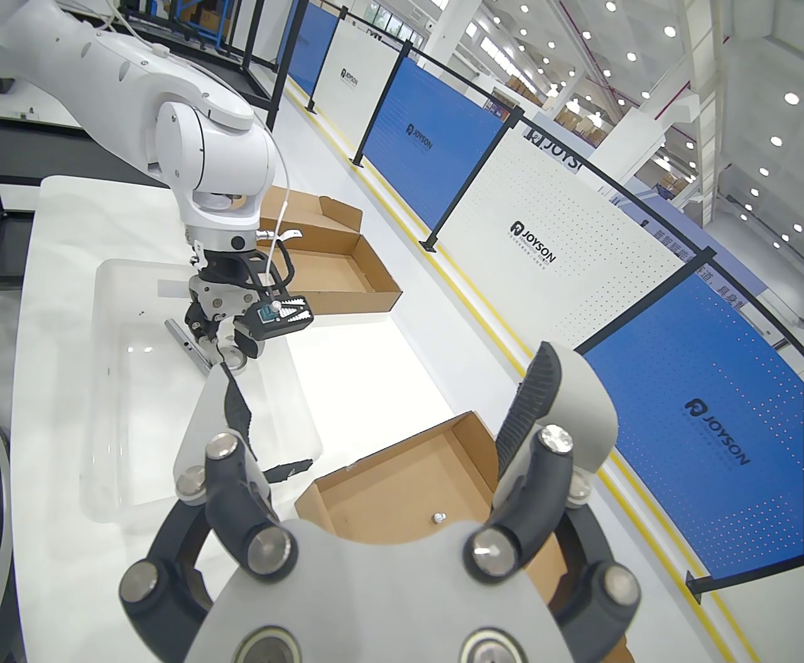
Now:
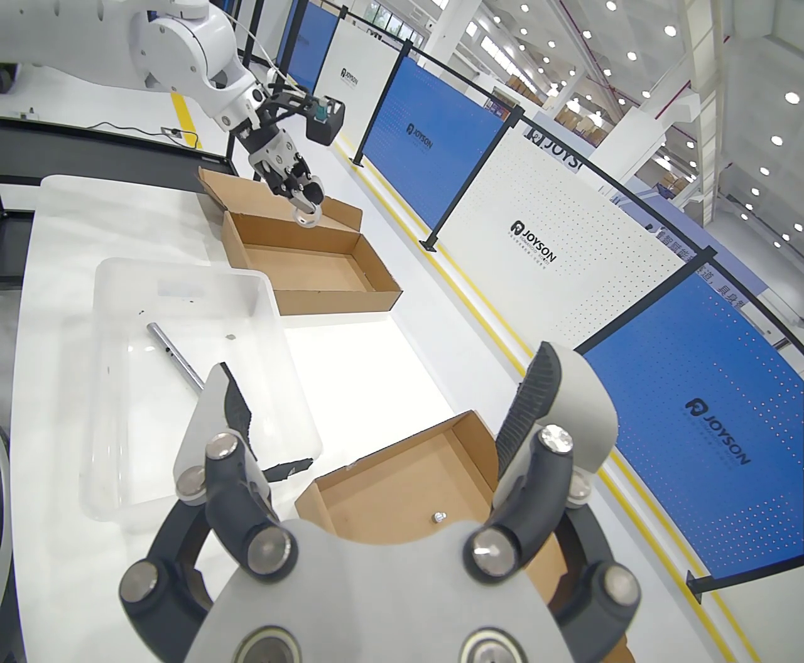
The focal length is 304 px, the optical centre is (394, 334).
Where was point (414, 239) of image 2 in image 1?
[413, 240]
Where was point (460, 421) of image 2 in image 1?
[459, 422]
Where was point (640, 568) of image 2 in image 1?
[639, 568]
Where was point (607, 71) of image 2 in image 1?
[606, 72]
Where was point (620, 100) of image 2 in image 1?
[620, 101]
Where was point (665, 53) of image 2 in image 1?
[665, 54]
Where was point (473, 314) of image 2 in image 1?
[472, 315]
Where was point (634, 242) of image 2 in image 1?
[633, 242]
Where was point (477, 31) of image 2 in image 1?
[476, 31]
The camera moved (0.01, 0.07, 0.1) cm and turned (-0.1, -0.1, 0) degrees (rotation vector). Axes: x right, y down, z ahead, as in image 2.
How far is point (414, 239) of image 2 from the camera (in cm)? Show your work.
Same point in image 1: (413, 240)
Lens distortion: small
Without the rotation = (413, 240) rotated by (0.1, 0.1, 0) degrees = (414, 239)
Disparity in x = 414 - 414 = 0 px, too small to triangulate
Depth by eye: about 233.4 cm
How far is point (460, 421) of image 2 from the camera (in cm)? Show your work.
Same point in image 1: (459, 422)
Lens distortion: small
Without the rotation = (459, 422) rotated by (0.1, 0.1, 0) degrees = (460, 421)
Disparity in x = 460 - 460 = 0 px, too small to triangulate
Depth by eye: about 53.2 cm
